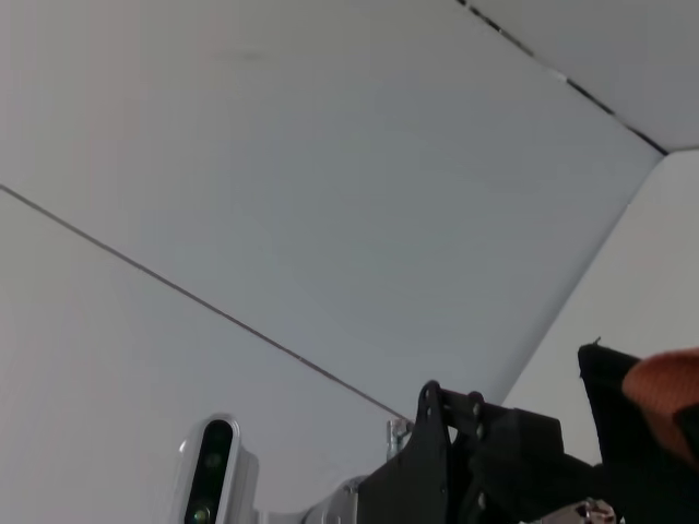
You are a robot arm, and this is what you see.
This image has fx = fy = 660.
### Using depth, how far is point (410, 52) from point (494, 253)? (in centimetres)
23

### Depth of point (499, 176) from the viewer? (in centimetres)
70

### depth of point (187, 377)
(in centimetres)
68

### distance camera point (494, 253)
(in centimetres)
71

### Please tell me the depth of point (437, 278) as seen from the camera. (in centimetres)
71

